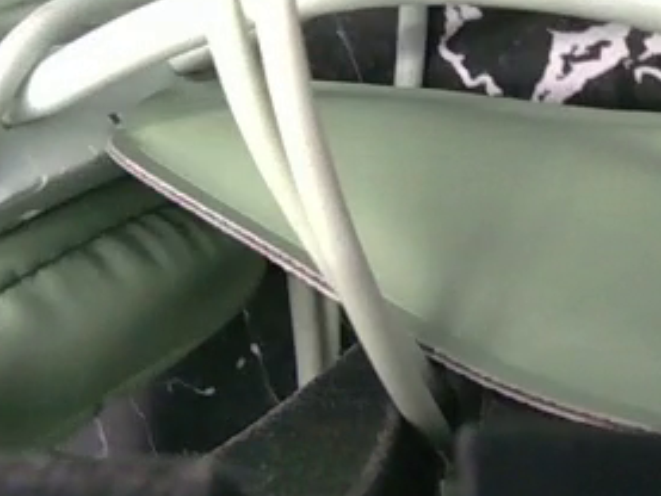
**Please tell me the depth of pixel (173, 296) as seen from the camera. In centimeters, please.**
About 13.5 centimeters.

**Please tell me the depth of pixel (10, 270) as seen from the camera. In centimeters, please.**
About 12.3 centimeters.

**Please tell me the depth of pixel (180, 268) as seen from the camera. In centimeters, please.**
About 13.5 centimeters.

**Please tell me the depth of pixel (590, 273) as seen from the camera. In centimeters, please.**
About 9.9 centimeters.

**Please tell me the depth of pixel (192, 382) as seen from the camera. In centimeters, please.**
About 20.7 centimeters.

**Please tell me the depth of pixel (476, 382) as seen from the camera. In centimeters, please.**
About 9.6 centimeters.

